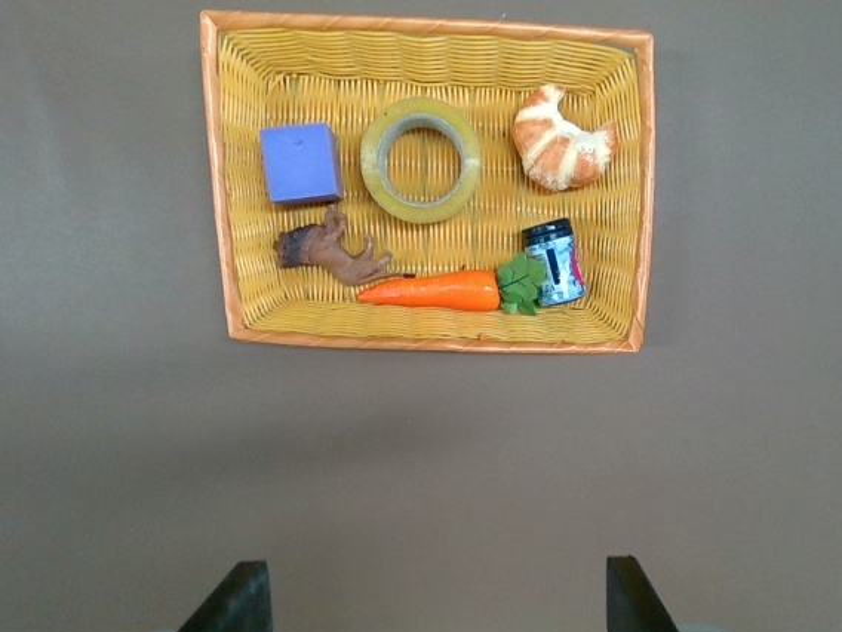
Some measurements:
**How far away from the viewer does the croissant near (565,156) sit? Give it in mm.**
Approx. 528 mm

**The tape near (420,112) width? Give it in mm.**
Approx. 112 mm

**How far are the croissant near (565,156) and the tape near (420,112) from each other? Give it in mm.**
Approx. 140 mm

